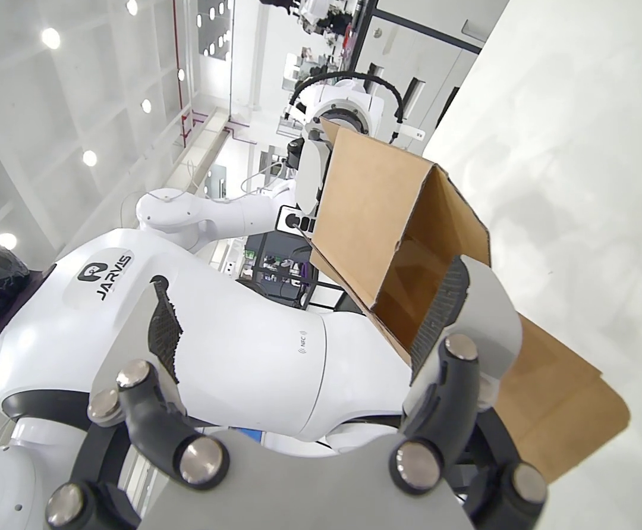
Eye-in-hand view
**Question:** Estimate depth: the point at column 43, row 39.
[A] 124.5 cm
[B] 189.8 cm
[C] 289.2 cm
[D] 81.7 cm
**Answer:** C

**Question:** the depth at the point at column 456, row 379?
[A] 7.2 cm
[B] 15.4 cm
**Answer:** A

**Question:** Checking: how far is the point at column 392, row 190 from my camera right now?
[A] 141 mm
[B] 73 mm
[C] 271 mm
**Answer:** A

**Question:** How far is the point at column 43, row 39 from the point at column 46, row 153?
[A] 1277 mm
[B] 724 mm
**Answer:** A

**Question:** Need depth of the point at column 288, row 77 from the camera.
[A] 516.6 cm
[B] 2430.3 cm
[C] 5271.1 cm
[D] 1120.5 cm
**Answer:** A

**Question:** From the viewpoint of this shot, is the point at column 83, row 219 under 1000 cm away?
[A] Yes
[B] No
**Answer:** A

